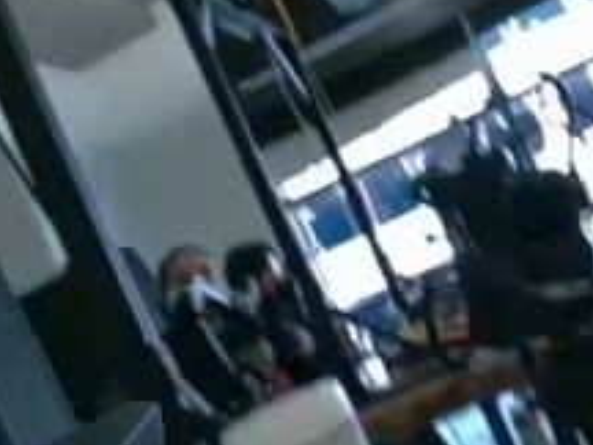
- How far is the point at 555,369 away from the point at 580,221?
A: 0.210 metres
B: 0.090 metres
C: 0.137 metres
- C
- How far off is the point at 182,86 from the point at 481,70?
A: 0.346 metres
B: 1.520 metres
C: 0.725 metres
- B
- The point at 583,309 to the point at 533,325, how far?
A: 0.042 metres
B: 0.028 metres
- A
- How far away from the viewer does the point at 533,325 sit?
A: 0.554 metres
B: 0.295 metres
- A
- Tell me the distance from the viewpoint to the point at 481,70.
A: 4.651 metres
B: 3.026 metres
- A
